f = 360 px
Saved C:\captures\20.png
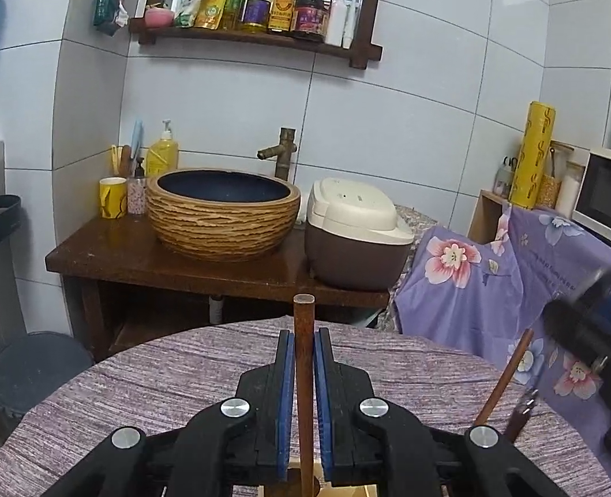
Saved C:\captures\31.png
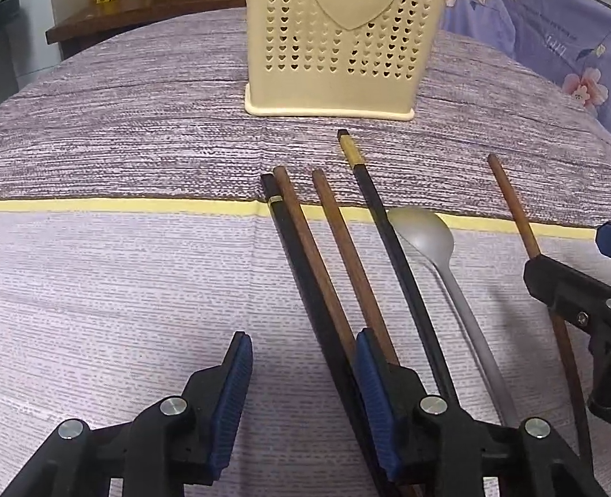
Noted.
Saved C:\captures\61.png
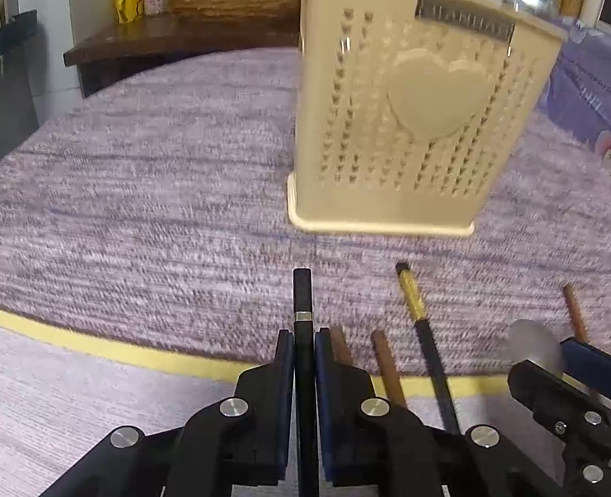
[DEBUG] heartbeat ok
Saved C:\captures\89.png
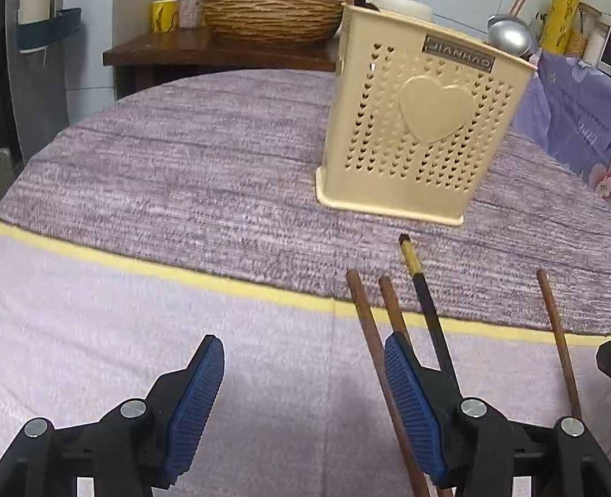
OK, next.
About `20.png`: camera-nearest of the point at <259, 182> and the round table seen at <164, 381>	round table seen at <164, 381>
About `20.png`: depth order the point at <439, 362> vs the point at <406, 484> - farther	point at <439, 362>
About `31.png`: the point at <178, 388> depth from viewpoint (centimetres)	11.7
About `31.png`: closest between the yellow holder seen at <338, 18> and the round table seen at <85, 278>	round table
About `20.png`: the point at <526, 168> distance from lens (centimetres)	96.6
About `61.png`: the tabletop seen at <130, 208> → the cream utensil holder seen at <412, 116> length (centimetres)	18.7
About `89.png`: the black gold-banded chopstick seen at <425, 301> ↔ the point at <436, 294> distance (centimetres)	1.7
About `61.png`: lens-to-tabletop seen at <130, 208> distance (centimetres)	22.1
